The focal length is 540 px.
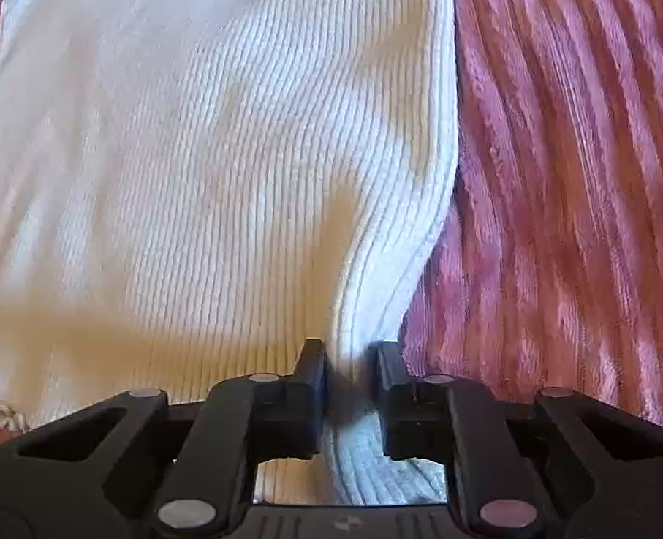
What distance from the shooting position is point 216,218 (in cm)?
19.8

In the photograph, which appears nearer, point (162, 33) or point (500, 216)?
point (500, 216)

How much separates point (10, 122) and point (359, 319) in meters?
0.296

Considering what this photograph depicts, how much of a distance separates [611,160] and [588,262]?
0.034m

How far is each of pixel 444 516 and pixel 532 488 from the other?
1.2cm

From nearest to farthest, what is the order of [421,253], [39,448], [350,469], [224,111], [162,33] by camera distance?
[39,448] < [350,469] < [421,253] < [224,111] < [162,33]

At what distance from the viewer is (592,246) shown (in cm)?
14.5

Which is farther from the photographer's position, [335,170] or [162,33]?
[162,33]

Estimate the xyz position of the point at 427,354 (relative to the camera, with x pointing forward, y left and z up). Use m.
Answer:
(0.153, -0.027, -0.024)

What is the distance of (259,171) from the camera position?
0.192 meters

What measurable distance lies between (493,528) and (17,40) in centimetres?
44.2

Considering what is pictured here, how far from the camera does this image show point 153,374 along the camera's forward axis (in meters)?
0.178

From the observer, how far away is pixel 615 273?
139mm

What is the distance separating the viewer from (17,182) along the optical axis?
277 mm

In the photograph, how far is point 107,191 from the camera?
23.1 centimetres

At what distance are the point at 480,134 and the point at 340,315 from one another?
0.078 m

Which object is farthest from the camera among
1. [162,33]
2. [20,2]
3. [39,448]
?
[20,2]

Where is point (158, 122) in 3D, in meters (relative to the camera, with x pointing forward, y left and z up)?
(0.228, 0.077, 0.064)

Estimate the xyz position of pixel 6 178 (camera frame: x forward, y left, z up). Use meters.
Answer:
(0.285, 0.198, 0.052)

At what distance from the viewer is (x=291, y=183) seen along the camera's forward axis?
18.4cm

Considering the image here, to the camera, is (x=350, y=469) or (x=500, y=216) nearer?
(x=350, y=469)

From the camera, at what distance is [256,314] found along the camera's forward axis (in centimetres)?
17.3

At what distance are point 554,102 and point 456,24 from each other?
0.049 meters
